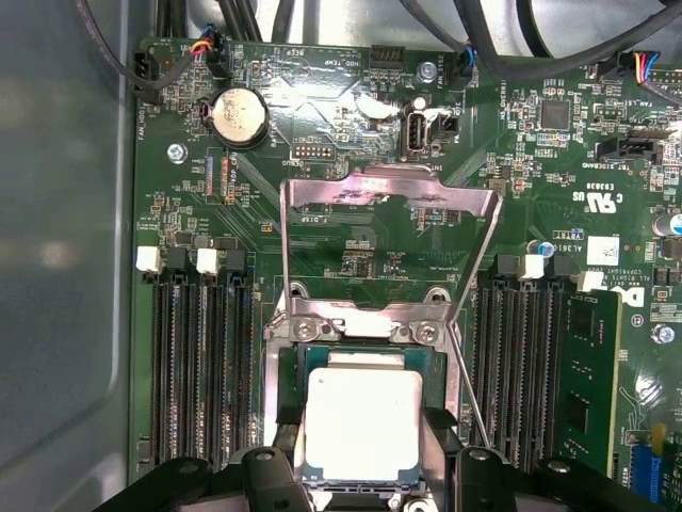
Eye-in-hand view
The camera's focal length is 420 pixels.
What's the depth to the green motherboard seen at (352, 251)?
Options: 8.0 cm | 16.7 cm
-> 16.7 cm
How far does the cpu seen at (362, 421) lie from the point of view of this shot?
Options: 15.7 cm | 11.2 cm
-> 15.7 cm
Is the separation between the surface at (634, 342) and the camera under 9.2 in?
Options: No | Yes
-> Yes
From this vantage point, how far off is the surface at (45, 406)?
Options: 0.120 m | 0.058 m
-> 0.120 m
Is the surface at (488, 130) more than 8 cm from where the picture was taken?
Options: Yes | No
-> Yes
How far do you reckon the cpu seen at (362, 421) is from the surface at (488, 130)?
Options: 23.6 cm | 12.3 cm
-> 12.3 cm
